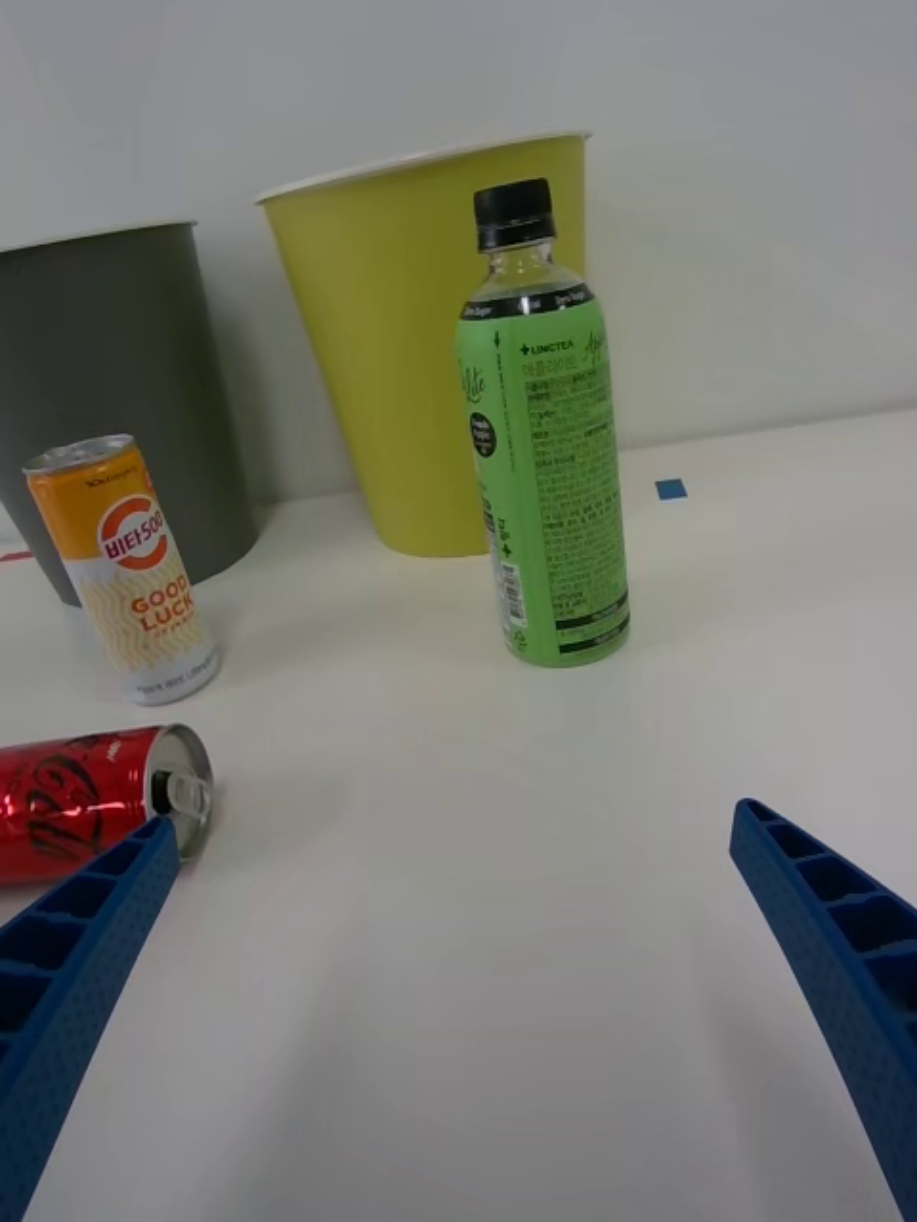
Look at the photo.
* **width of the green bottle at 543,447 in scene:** 0.061 m.
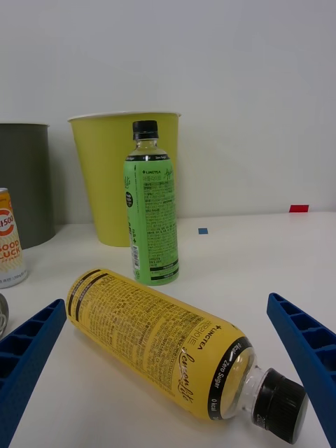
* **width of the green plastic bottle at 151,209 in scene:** 0.060 m.
